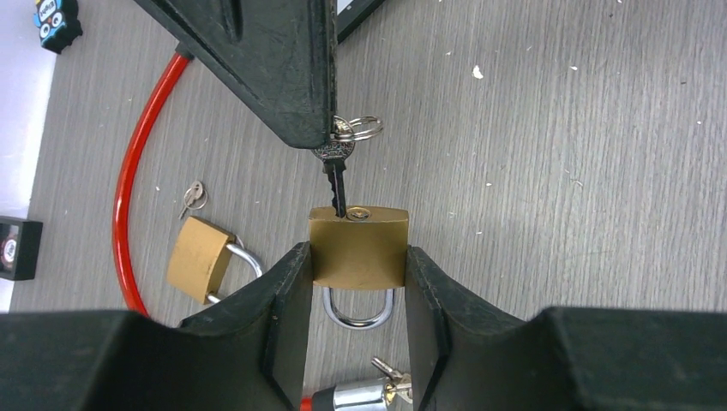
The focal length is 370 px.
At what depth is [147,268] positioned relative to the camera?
1.216 ft

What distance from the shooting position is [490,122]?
0.264 m

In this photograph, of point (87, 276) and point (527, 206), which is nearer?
point (527, 206)

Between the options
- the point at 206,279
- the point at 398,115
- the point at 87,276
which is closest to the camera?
the point at 398,115

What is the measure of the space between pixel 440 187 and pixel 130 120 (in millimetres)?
344

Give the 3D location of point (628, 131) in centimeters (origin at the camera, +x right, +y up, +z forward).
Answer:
(16.9, 4.8, 23.3)

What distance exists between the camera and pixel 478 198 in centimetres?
26.2

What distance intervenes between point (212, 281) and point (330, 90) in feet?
0.898

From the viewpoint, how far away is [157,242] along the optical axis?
1.210ft

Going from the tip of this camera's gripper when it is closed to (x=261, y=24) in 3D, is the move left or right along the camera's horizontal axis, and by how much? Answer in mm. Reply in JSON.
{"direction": "left", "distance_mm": 22}

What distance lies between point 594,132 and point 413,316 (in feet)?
0.674

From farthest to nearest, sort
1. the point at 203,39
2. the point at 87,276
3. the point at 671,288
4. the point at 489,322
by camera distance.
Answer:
the point at 87,276 > the point at 671,288 > the point at 203,39 > the point at 489,322

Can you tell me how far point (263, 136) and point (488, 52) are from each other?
19.9 centimetres

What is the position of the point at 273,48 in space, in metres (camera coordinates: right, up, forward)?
(-0.023, 0.040, 0.093)

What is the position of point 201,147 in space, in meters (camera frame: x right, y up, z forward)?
(-0.158, 0.057, 0.359)

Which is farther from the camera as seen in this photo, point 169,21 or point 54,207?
point 54,207

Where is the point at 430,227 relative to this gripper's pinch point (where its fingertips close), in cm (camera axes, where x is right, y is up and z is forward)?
(5.3, 0.3, 12.3)

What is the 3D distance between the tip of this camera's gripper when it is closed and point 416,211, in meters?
0.136

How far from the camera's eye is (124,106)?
1.329 ft

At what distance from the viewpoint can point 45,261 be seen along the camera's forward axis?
0.429 metres

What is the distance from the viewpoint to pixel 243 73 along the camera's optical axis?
9.7 centimetres

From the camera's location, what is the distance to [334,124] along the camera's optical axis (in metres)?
0.110

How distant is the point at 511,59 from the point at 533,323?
0.874ft

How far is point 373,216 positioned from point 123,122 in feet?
1.279

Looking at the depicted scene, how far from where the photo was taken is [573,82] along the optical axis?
0.247 m

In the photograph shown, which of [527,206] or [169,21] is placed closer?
[169,21]

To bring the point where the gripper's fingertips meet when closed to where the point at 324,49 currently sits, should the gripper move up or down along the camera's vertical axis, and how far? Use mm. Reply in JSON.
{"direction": "up", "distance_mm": 58}
